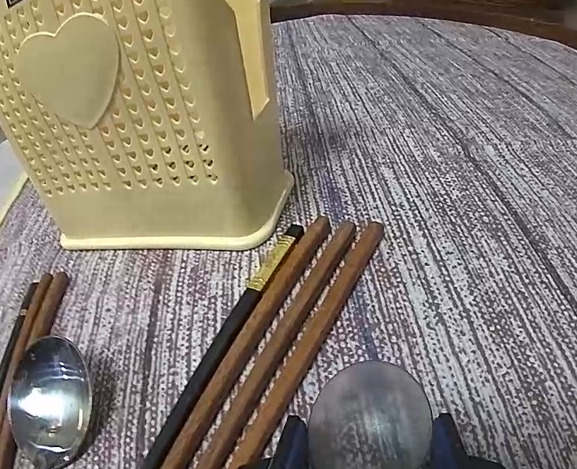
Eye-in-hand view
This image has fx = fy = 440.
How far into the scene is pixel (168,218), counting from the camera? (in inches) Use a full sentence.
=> The estimated depth of pixel (168,218) from the camera is 7.8 inches.
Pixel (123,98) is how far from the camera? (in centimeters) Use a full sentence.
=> The depth of pixel (123,98) is 15.8 centimeters.
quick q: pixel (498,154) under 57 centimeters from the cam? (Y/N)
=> Y
